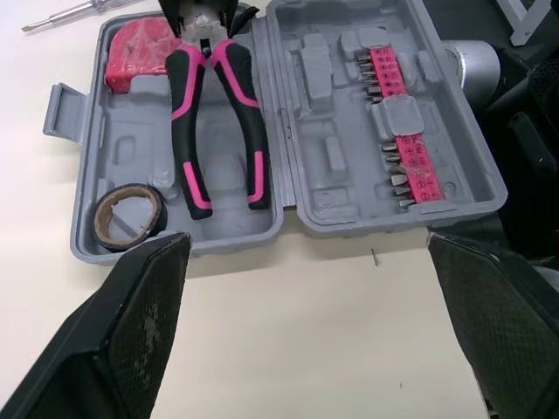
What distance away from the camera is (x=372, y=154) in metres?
0.224

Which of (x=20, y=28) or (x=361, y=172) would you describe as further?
(x=20, y=28)

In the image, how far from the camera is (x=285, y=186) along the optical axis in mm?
205

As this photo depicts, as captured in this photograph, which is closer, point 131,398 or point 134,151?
point 131,398

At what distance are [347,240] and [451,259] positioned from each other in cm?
11.9

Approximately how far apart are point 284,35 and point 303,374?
0.237m

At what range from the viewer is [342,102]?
239mm

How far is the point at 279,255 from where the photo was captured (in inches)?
8.08

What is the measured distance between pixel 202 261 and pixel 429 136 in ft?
0.549

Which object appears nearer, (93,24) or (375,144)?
(375,144)

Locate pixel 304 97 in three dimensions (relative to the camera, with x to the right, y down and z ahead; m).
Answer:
(0.016, -0.079, 0.237)

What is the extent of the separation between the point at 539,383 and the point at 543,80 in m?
0.270

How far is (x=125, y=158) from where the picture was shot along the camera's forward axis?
0.747 feet

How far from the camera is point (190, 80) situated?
191 millimetres

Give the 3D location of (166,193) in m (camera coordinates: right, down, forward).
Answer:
(-0.071, -0.011, 0.214)

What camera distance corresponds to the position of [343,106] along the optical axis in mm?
237

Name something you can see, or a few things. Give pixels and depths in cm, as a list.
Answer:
- pink-and-black pliers (185, 112): 18.9 cm
- pink tape measure (139, 48): 25.2 cm
- tape roll (130, 218): 20.8 cm

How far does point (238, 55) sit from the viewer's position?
0.637 feet
